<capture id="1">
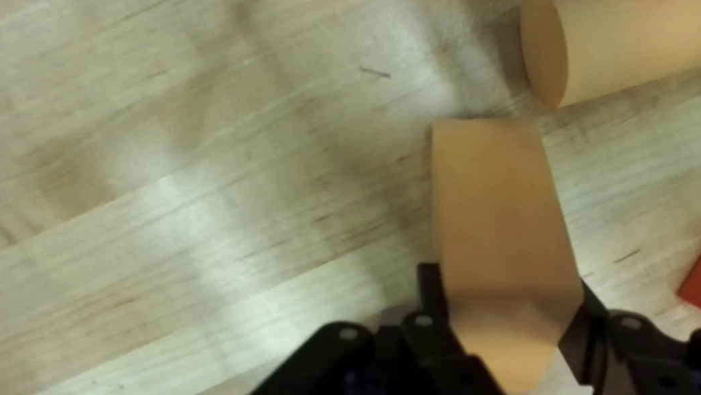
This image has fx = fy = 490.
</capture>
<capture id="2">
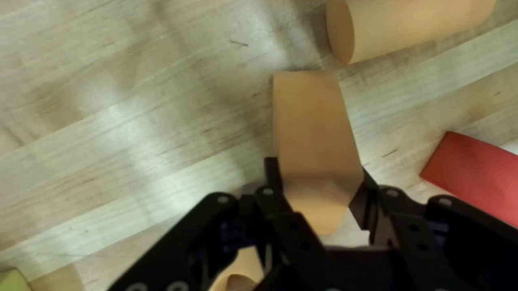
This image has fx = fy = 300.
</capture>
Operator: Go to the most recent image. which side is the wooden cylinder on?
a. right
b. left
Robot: a. right
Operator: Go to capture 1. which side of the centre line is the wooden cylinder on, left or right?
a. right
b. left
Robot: a. right
